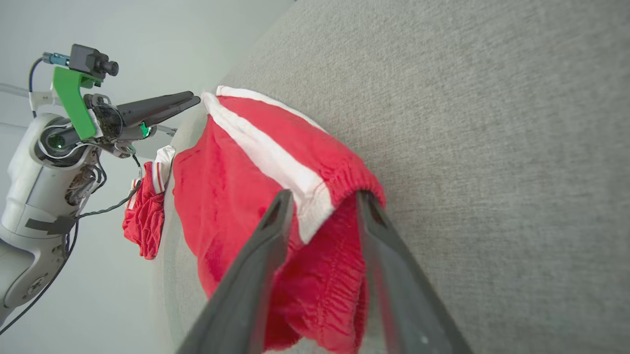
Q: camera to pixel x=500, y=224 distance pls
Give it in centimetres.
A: 9.3
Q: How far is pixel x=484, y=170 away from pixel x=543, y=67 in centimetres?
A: 4.5
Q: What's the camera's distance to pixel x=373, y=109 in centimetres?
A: 14.5
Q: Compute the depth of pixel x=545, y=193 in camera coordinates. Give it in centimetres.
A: 8.5
